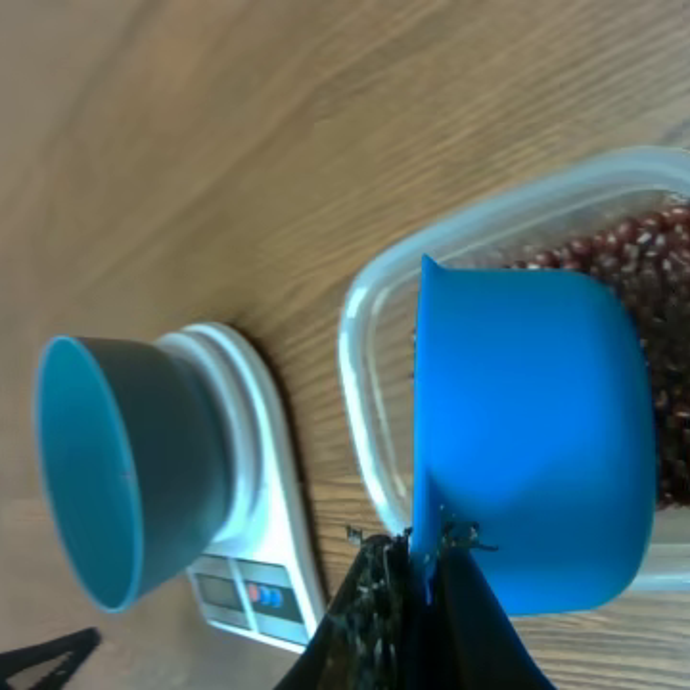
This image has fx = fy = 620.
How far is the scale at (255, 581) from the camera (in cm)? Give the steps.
Actual size ≈ 21.9 cm
Edge pixels: (200, 325), (268, 643)
Size in pixels = √((268 − 200)² + (643 − 325)²) = 325 px
Depth = focal length × actual size / size in pixels = 620 × 21.9 / 325 = 41.8 cm
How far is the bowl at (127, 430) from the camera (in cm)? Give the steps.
Actual size ≈ 13.9 cm
Edge pixels: (98, 339), (166, 579)
Size in pixels = √((166 − 98)² + (579 − 339)²) = 249 px
Depth = focal length × actual size / size in pixels = 620 × 13.9 / 249 = 34.6 cm
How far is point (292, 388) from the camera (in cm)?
39.1
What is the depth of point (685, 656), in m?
0.236
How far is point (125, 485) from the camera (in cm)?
44.7
